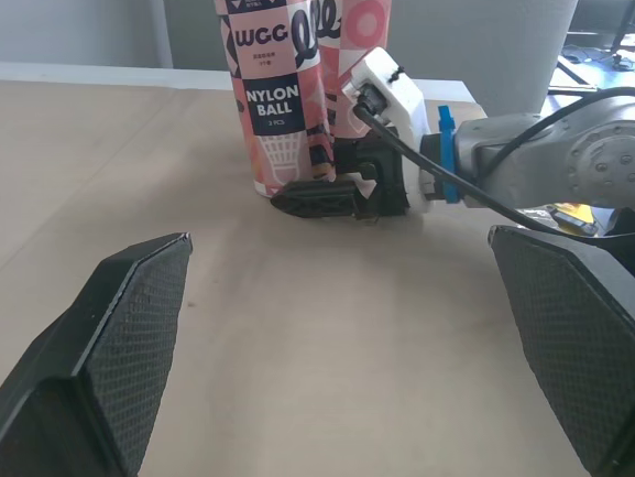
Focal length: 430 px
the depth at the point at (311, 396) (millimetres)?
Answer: 217 mm
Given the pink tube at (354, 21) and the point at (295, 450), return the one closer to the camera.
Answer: the point at (295, 450)
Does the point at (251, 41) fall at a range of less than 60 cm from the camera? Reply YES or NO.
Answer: YES
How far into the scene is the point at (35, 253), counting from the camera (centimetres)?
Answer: 30.3 cm
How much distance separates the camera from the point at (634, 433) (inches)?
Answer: 2.4 in
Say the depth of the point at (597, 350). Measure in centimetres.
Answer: 6.7 cm
